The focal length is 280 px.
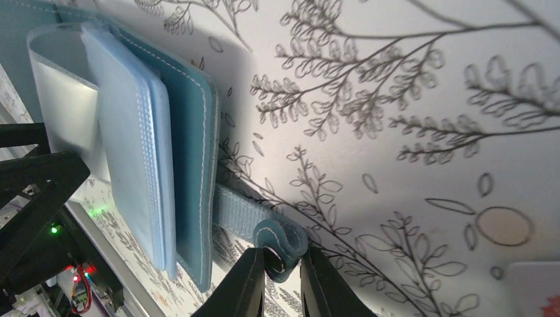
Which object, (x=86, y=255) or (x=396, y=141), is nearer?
(x=396, y=141)

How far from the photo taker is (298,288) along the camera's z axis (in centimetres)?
10.7

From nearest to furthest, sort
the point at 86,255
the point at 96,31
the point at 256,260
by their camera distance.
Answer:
the point at 256,260
the point at 96,31
the point at 86,255

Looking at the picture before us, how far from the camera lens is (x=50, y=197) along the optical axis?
13.6cm

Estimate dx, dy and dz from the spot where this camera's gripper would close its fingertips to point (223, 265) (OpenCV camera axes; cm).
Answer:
(-3.0, 1.7, 4.3)

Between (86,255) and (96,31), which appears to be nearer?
(96,31)

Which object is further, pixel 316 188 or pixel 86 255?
pixel 86 255

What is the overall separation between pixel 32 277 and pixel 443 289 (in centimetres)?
37.5

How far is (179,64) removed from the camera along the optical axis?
8.5 centimetres

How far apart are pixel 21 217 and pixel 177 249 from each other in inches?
3.03

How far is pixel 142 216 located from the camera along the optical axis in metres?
0.119

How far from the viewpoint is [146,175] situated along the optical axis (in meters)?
0.099

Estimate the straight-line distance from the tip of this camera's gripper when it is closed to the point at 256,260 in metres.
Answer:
0.018

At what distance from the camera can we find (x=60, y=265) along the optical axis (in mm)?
304

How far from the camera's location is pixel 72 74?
0.114m

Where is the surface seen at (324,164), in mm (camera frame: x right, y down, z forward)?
(12, 1, 78)

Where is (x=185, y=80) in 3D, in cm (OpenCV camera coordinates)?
(-2.8, -2.4, 8.4)

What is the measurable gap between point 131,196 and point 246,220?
0.058 metres

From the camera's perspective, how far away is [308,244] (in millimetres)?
92

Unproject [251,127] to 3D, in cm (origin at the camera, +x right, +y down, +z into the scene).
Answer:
(-0.9, -1.1, 9.0)

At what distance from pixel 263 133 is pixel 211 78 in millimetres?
26

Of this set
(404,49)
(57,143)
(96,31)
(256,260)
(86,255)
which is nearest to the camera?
(404,49)

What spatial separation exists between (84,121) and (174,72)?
70 mm

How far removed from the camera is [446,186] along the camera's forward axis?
60mm

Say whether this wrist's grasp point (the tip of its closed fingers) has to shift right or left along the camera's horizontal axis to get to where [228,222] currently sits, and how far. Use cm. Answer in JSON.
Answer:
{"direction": "left", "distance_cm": 2.3}

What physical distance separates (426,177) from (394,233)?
0.018 metres

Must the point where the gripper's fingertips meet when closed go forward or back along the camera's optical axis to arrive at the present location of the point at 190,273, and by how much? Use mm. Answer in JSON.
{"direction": "forward", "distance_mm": 34}
